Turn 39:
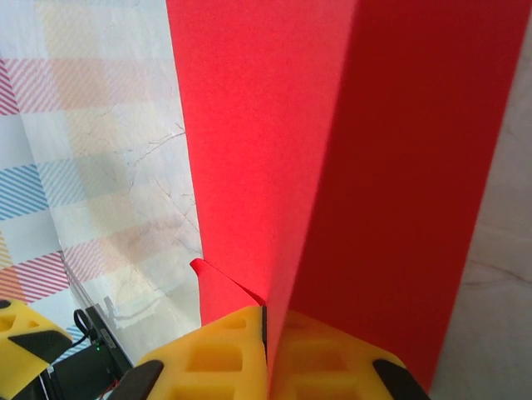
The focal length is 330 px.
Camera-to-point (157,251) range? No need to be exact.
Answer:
0.19 m or so.
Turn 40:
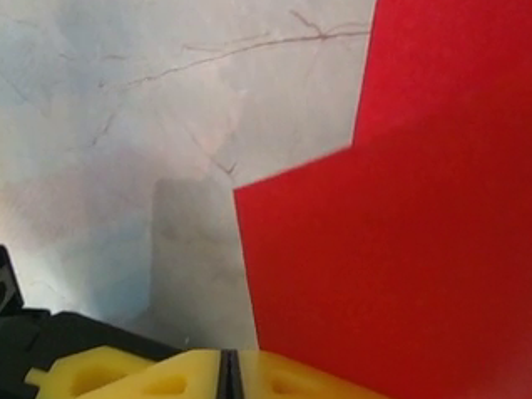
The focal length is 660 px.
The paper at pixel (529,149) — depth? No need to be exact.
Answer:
It's roughly 0.08 m from the lens.
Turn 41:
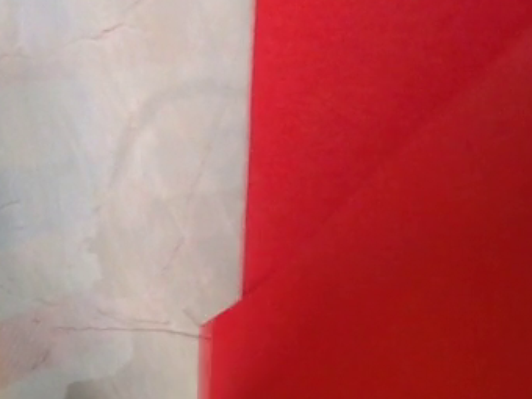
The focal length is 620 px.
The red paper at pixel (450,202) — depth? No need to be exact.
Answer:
Somewhere near 0.06 m.
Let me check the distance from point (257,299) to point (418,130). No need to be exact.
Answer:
That's roughly 0.03 m.
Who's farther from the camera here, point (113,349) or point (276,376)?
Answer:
Point (113,349), I'd say.
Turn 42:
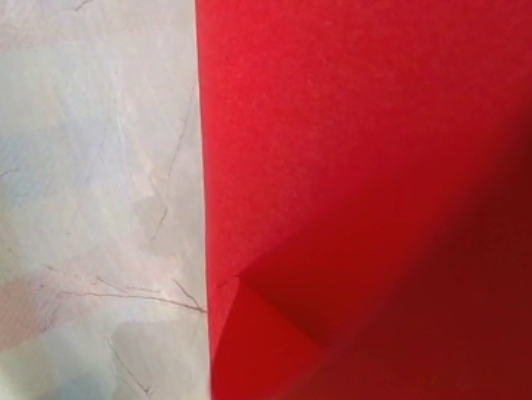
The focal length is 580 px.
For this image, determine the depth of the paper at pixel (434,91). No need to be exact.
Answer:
It's 0.05 m away.
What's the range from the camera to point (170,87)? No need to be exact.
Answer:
It's roughly 0.08 m from the lens.
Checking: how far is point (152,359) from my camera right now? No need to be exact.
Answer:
Roughly 0.12 m.
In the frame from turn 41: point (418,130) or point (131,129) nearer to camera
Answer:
I'd say point (418,130).
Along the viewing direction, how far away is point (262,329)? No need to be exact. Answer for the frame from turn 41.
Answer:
The camera is 0.08 m from point (262,329).
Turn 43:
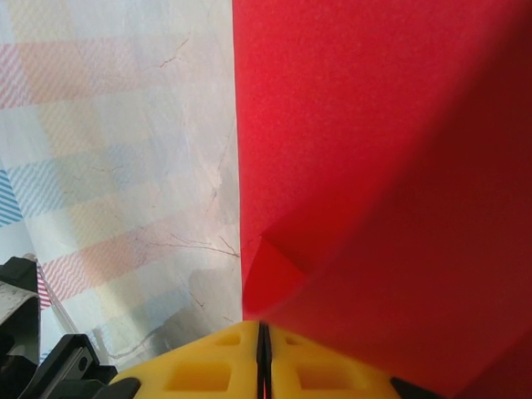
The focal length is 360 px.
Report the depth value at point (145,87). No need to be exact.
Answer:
It's 0.11 m away.
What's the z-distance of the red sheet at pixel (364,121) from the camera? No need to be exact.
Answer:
0.05 m or so.
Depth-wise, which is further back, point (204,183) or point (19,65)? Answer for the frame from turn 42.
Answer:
point (19,65)
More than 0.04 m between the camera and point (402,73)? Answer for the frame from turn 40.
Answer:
yes
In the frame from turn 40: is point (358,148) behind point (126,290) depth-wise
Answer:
no
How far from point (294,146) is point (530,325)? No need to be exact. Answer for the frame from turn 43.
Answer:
About 0.04 m.
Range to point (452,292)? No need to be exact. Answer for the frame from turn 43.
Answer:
0.05 m or so.
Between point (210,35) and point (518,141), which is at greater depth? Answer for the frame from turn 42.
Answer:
Point (210,35), it's more distant.
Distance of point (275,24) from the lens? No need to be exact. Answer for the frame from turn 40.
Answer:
Estimated at 0.11 m.
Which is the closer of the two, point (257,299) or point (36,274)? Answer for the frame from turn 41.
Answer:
Point (257,299) is closest.
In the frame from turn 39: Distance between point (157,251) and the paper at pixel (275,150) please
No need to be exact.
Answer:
0.13 m or so.
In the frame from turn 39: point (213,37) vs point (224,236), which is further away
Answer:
I think point (224,236).
